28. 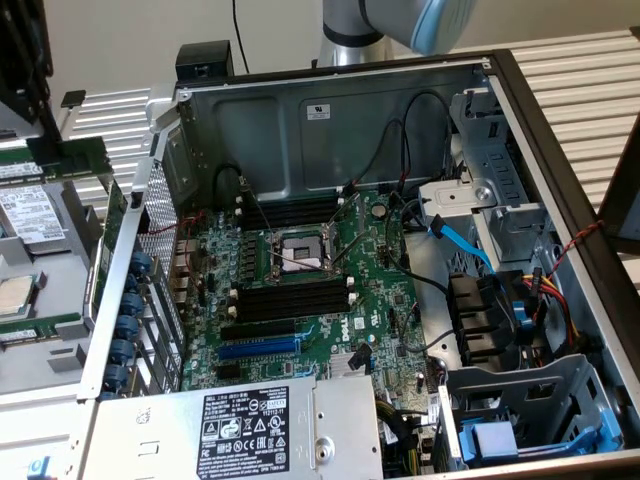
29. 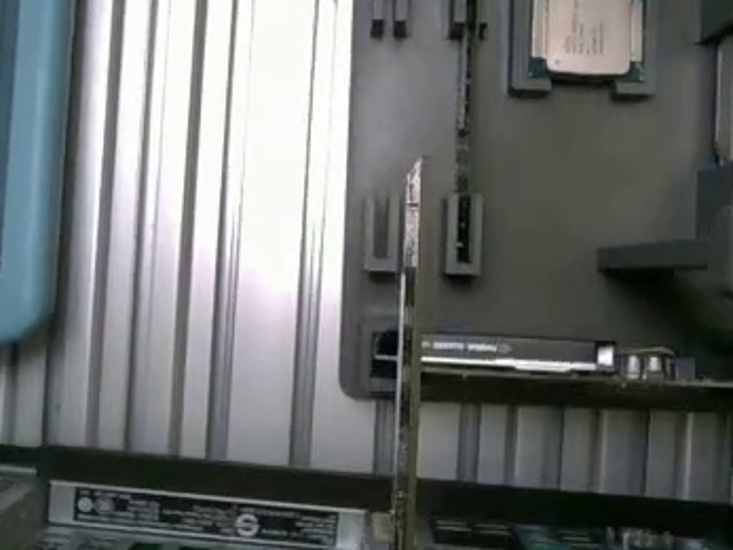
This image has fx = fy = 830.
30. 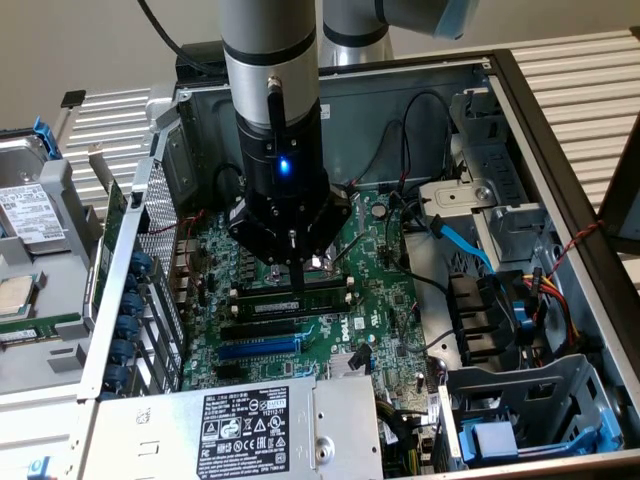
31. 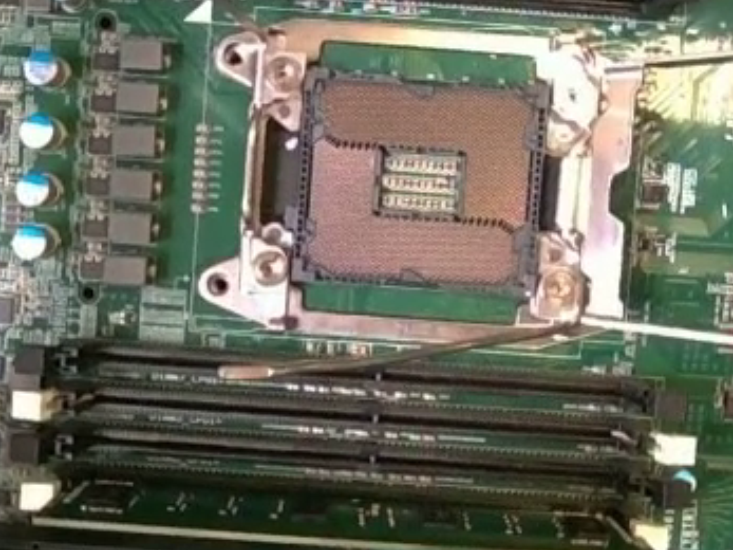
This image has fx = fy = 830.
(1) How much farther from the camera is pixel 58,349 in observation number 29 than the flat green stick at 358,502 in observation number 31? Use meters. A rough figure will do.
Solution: 0.19 m.
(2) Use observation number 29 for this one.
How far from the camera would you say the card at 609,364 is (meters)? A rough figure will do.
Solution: 0.31 m.
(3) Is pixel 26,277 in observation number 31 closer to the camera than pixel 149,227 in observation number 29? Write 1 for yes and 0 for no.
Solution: 1
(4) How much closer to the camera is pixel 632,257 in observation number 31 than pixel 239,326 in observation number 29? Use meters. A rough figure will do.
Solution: 0.18 m.
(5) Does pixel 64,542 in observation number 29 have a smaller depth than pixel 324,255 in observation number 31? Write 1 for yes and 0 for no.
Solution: 0
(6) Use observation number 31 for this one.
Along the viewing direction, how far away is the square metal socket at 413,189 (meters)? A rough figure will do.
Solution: 0.20 m.
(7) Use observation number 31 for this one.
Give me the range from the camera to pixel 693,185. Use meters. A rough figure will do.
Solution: 0.21 m.
